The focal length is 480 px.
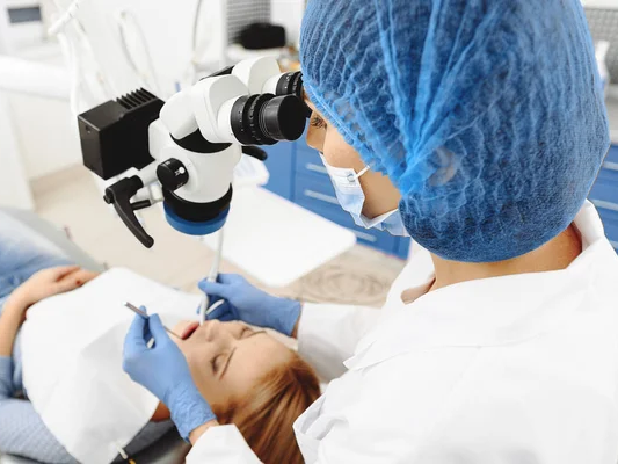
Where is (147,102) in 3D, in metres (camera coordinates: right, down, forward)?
(-0.25, -0.20, 0.76)

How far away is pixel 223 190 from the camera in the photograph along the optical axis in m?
0.79

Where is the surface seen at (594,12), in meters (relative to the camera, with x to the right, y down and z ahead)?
(1.38, -1.06, 2.36)

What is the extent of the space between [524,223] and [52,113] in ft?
10.2

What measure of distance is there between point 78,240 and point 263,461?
211 centimetres

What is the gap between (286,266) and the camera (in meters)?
1.26

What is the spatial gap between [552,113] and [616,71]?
95.0 inches

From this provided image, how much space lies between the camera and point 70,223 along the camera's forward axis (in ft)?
9.40

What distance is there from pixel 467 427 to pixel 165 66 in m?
2.76

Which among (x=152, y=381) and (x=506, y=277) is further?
(x=152, y=381)

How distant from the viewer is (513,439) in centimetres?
56

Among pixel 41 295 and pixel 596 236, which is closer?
pixel 596 236

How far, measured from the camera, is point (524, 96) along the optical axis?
488 millimetres

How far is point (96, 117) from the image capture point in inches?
28.3

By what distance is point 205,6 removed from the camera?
1279 mm

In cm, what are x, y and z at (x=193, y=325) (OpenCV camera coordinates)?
(-30, 24, 126)

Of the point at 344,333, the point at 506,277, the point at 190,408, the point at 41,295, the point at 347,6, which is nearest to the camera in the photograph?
the point at 347,6

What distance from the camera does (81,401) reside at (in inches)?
43.1

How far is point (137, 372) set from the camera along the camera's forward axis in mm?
1005

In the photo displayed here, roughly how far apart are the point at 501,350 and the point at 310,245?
78 cm

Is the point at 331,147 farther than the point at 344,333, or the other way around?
the point at 344,333

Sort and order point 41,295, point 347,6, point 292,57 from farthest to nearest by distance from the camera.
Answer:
point 292,57
point 41,295
point 347,6

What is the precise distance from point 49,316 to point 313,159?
161 cm
